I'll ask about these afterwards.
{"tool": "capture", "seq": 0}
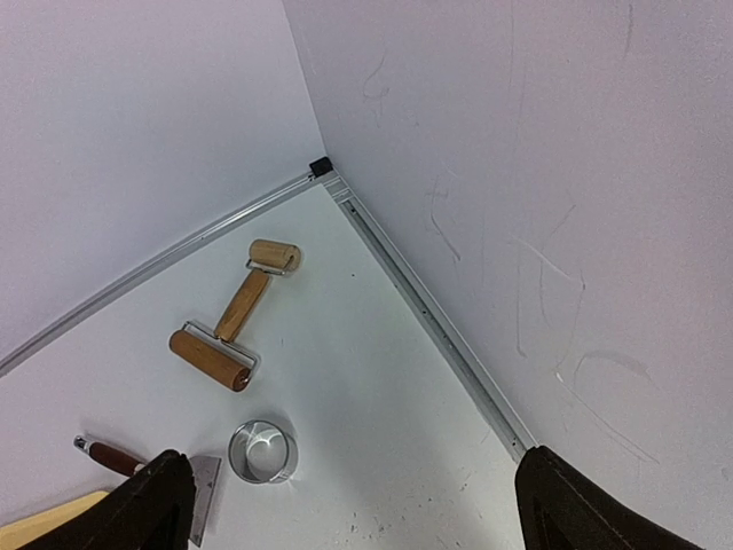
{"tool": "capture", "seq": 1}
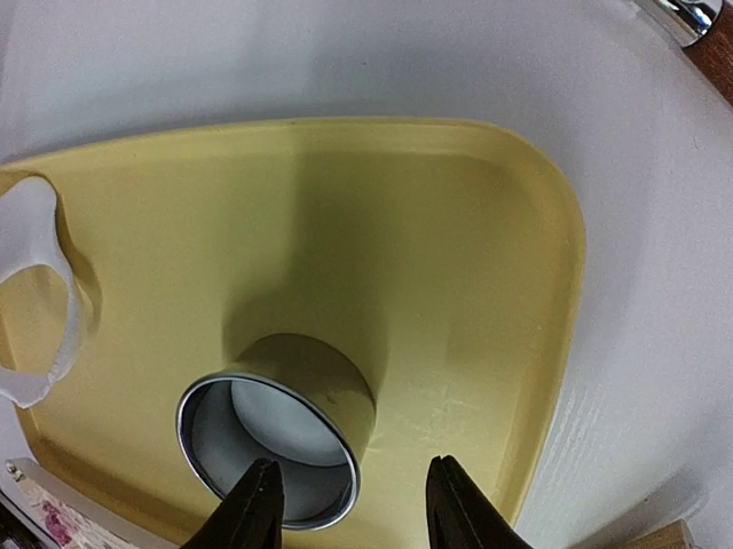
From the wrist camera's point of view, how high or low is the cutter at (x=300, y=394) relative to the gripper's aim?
up 1.6 cm
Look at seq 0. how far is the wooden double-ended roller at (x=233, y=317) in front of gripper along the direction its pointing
approximately 29.4 cm
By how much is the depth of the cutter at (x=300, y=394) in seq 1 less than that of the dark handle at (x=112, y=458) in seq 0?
25.0 cm
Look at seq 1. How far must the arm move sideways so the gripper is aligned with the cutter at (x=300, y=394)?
left 1.7 cm
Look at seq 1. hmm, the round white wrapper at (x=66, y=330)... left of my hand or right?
left
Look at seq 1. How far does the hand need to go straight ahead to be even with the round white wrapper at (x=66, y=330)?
approximately 6.2 cm
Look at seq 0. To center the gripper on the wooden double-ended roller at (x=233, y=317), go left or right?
left
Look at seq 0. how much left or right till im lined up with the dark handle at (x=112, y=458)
left 27.4 cm
